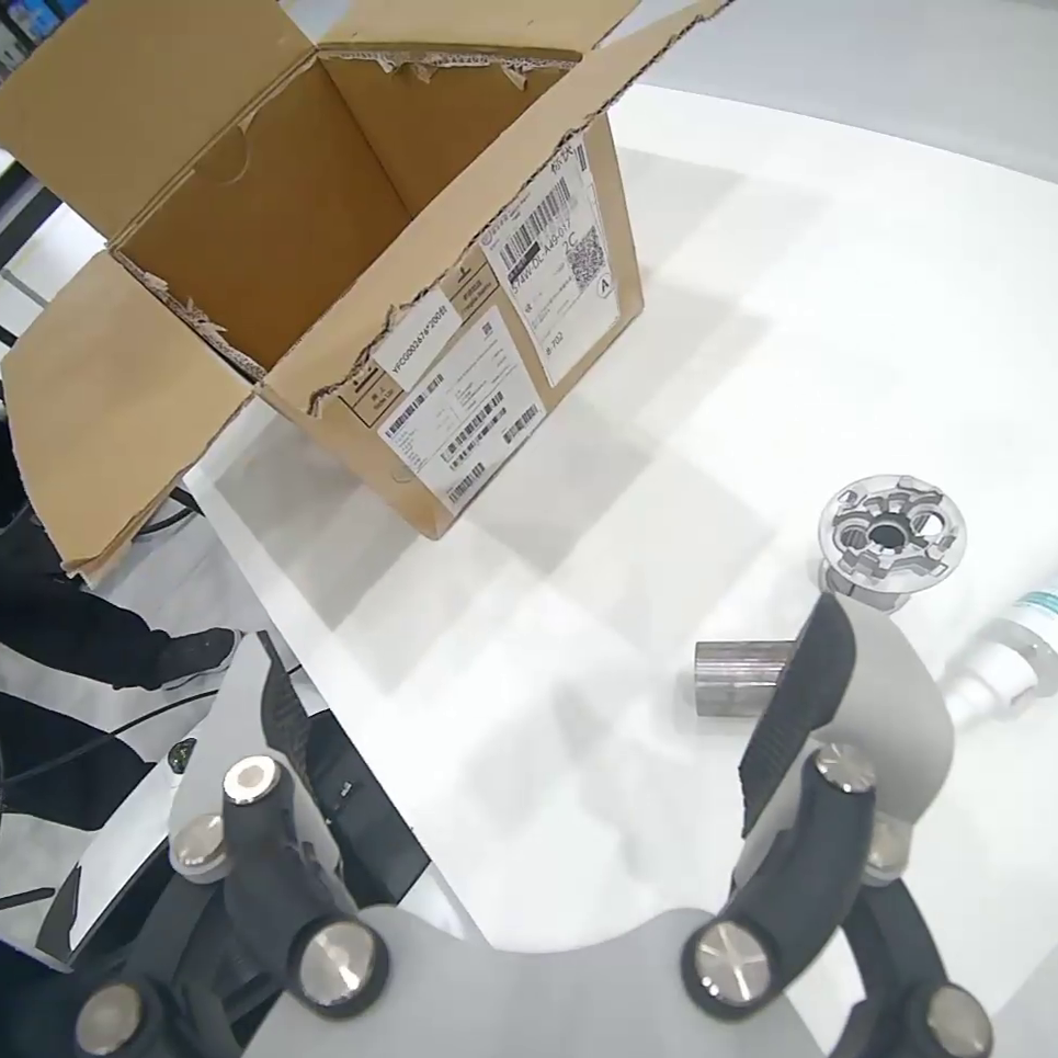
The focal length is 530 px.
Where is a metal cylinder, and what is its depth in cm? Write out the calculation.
Position in the image: (734, 677)
Endpoints: (743, 641), (743, 716)
Size in pixels = 716 - 641 = 75 px
Physical size ≈ 3.7 cm
Depth = focal length · physical size / size in pixels = 530 · 3.7 / 75 = 26.1 cm
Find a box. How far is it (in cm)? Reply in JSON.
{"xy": [378, 230], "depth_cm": 47.5}
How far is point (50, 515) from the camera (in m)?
0.25
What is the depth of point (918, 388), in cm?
30.7
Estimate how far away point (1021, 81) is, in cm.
36.0
